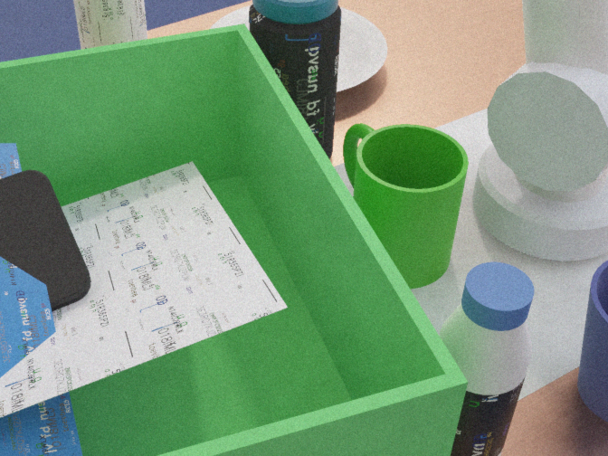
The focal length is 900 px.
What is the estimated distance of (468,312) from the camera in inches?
15.65

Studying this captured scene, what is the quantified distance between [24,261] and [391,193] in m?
0.206

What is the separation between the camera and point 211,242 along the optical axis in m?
0.463

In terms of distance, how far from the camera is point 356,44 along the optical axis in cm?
76.4

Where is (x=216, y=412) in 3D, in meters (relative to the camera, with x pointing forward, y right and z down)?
(0.487, -0.048, 0.100)

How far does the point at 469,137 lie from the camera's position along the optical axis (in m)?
0.685

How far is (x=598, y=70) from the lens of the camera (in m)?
0.519

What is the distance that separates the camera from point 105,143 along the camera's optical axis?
580mm

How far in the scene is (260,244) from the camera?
23.09 inches

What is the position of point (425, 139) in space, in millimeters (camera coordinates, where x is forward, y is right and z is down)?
(561, 76, -55)

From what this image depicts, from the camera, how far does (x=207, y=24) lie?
80.1cm

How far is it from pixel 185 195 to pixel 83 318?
12.5 cm

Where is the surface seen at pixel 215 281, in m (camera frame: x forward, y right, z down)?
(0.425, -0.042, 0.026)

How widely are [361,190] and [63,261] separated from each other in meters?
0.183

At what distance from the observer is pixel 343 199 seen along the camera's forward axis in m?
0.442

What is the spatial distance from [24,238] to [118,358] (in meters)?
0.098

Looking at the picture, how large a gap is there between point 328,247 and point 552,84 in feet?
0.538

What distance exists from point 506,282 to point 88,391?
0.787 feet
